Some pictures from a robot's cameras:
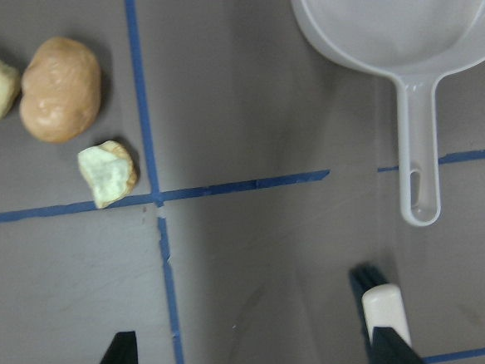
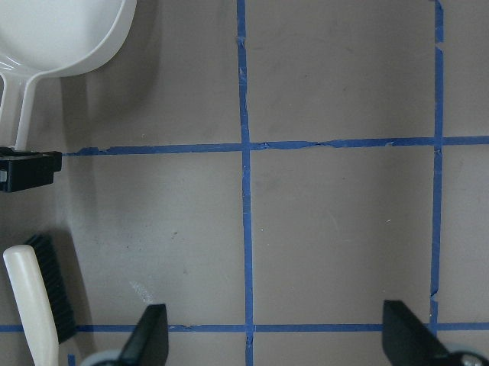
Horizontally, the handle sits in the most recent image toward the left.
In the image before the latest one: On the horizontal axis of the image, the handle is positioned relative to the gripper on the right.
